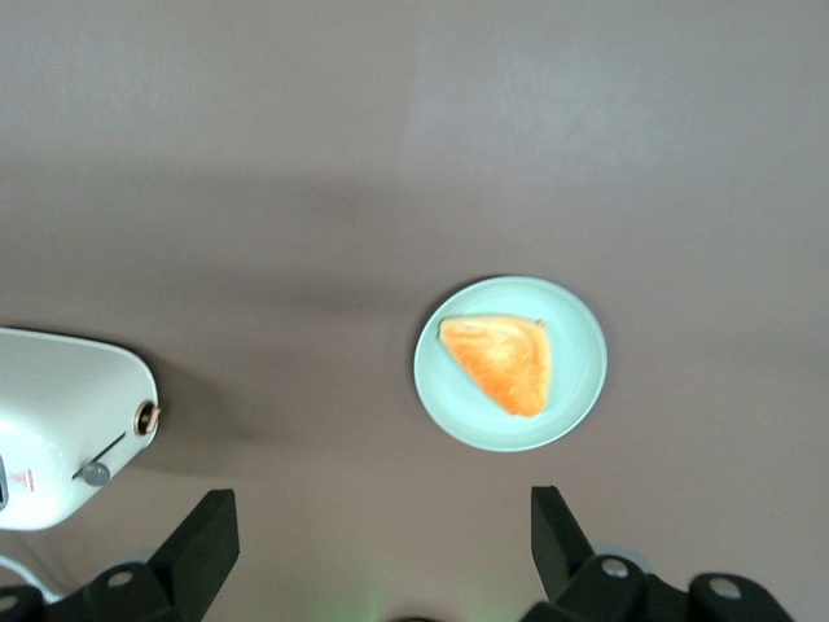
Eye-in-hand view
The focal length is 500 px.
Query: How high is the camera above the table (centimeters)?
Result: 51.3cm
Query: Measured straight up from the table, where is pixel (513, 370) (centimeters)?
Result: 4.2cm
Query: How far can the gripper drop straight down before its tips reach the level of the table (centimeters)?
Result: 38.2cm
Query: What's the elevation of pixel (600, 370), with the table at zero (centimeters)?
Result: 1.6cm
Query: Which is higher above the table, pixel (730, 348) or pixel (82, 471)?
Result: pixel (82, 471)
